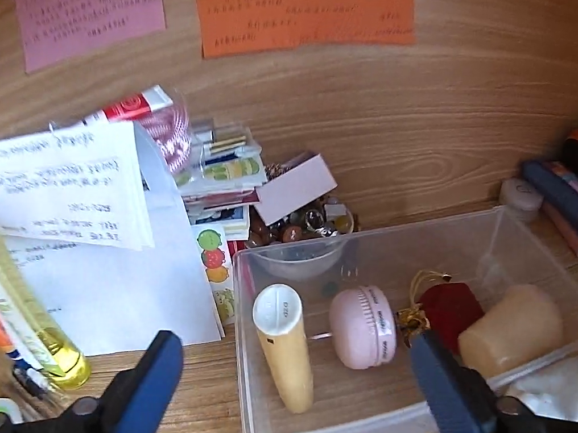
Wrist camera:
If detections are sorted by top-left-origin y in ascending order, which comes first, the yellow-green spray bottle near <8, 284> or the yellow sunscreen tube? the yellow-green spray bottle
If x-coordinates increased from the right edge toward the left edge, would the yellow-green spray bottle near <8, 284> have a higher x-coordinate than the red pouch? yes
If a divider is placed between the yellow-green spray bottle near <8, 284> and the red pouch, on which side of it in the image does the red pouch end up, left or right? right
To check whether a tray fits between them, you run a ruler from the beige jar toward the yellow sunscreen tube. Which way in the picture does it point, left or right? left
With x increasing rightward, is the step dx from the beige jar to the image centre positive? no
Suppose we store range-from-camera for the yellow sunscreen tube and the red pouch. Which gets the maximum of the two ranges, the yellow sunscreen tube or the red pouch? the red pouch
